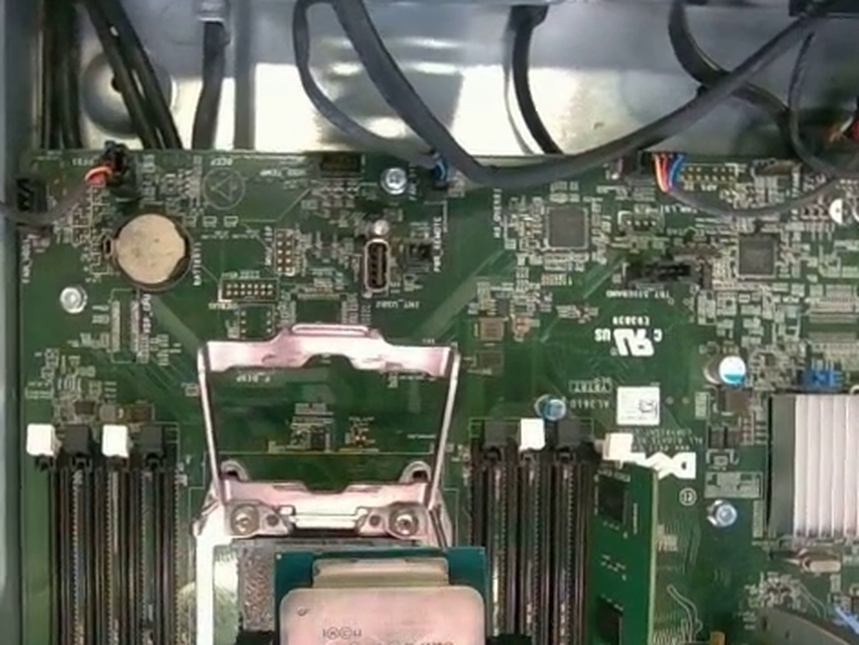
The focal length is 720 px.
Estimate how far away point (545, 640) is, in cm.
21.5
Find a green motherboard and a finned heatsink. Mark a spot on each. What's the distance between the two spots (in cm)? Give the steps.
Green motherboard: pixel (620, 317), depth ≈ 21.6 cm
Finned heatsink: pixel (849, 453), depth ≈ 20.9 cm
Difference in the image plane ≈ 7.7 cm
Depth difference = 21.6 - 20.9 = 0.7 cm
Total distance = sqrt(difference in the image plane^2 + depth difference^2) = sqrt(7.7^2 + 0.7^2) = 7.7 cm
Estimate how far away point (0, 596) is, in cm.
20.7
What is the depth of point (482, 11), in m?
0.227
